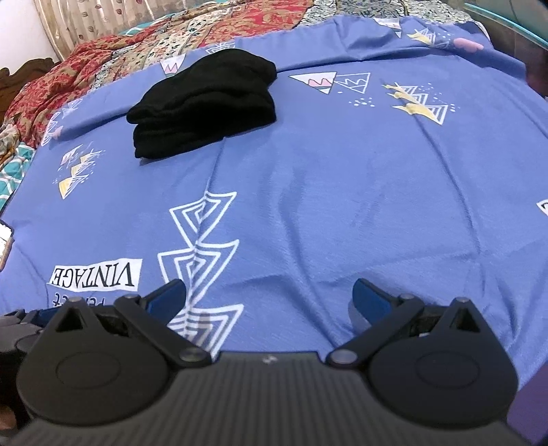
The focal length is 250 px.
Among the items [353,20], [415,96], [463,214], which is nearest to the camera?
[463,214]

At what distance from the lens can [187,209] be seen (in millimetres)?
263

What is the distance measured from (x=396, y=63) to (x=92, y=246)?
618 mm

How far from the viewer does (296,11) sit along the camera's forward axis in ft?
1.711

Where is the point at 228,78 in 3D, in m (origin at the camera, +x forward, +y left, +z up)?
(0.302, 0.051, 0.189)

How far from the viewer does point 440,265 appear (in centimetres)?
15.6

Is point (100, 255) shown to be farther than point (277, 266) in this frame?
Yes

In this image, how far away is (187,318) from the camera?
7.20 inches

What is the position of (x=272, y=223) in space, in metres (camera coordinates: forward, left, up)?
(0.216, -0.005, -0.003)

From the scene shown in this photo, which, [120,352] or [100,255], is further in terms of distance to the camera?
[100,255]

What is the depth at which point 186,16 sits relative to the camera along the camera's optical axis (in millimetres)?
790

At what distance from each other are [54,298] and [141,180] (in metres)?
0.204

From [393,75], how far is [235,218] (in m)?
0.389

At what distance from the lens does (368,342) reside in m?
0.060

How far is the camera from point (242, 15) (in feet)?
1.767

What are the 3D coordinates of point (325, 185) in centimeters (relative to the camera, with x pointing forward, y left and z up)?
(23.3, -5.4, 3.2)

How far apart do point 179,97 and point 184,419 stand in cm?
35.1

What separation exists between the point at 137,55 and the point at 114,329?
811mm

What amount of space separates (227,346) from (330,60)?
20.20 inches

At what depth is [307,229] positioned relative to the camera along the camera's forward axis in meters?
0.206

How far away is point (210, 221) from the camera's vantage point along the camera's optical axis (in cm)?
24.0

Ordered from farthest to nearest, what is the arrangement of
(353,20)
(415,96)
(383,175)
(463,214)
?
(353,20) > (415,96) > (383,175) > (463,214)

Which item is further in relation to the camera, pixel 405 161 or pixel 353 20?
pixel 353 20
